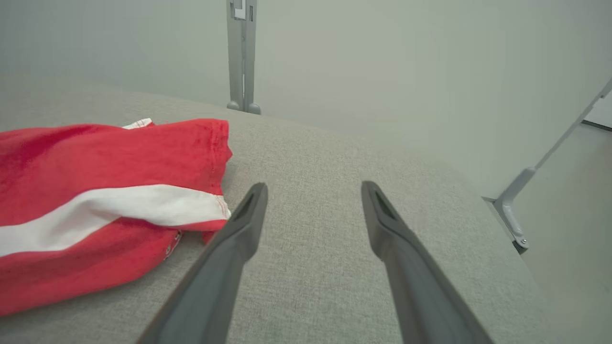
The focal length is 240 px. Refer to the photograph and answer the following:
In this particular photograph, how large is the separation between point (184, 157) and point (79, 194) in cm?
7.5

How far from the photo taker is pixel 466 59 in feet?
2.006

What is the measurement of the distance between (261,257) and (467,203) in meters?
0.311

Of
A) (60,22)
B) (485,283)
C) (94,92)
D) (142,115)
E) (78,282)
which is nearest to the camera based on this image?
(78,282)

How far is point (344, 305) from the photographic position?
0.633 feet

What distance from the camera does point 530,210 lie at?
0.847m

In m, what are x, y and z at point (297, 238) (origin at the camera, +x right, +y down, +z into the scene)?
(-0.008, 0.066, 0.232)

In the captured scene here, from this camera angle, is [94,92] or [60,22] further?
[60,22]

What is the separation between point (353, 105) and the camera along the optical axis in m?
0.724

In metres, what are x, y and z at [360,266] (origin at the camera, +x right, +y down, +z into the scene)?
(0.052, 0.090, 0.222)

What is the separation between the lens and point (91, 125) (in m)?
0.195

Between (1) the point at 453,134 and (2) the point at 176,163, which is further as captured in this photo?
(1) the point at 453,134

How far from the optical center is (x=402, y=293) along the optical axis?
66 mm

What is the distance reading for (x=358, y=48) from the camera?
24.69 inches

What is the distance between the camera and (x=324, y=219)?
0.845ft

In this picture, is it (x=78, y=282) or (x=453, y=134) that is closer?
(x=78, y=282)

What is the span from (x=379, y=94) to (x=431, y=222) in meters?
0.503

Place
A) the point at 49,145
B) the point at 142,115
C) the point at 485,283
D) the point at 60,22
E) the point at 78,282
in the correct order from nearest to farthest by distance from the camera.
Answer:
the point at 78,282
the point at 49,145
the point at 485,283
the point at 142,115
the point at 60,22

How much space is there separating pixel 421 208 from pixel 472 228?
0.069 m

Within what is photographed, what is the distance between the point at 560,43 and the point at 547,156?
365mm

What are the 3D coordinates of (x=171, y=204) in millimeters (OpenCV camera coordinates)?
(-100, 25, 175)

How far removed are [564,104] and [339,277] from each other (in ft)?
2.910

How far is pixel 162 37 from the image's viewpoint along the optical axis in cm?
65.4
